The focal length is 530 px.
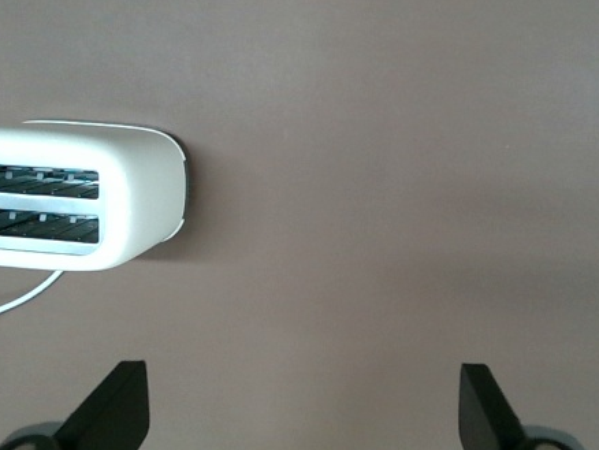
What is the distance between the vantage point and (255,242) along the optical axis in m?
0.648

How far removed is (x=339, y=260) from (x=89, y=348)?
339mm

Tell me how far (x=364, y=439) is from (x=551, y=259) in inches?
12.78

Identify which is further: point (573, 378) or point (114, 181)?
point (573, 378)

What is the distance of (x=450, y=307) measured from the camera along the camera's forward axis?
63.7cm

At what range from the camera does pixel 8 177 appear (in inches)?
21.57

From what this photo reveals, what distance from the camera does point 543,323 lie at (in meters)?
0.628

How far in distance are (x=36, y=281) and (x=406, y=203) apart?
47.0 centimetres

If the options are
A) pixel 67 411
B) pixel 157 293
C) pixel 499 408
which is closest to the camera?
pixel 499 408

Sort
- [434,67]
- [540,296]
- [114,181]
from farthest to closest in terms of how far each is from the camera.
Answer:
[540,296]
[434,67]
[114,181]

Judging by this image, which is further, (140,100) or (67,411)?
(67,411)

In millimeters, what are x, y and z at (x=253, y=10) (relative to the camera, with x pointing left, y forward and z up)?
(52, 593, 244)

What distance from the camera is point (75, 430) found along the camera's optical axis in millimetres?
122

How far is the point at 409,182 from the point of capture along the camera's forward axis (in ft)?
2.011

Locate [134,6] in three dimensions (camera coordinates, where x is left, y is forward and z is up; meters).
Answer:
(0.189, 0.607, 0.252)

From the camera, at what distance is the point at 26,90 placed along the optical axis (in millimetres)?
641

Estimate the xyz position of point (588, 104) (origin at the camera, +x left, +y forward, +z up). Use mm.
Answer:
(-330, 573, 137)

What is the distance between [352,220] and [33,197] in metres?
0.337

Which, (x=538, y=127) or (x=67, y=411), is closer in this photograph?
(x=538, y=127)

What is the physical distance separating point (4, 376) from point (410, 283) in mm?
535

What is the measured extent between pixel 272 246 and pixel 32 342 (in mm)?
337

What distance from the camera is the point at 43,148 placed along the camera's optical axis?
1.645 feet

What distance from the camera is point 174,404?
70.2 centimetres
